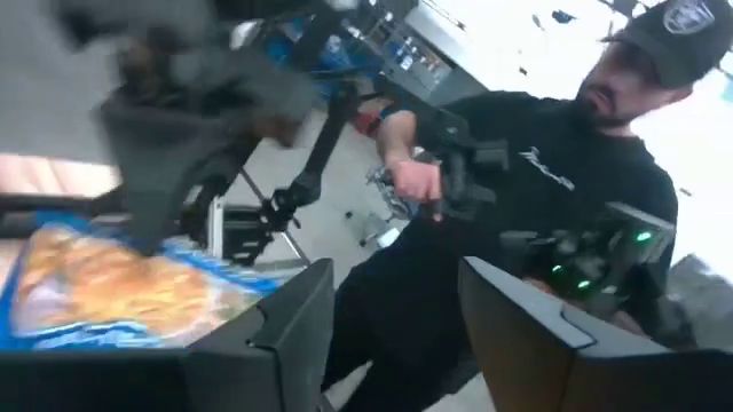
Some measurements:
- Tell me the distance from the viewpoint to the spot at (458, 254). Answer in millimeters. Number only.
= 732
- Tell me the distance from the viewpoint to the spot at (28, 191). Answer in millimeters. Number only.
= 551
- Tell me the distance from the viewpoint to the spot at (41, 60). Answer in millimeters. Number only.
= 2147
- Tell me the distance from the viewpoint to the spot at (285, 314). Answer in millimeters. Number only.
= 70
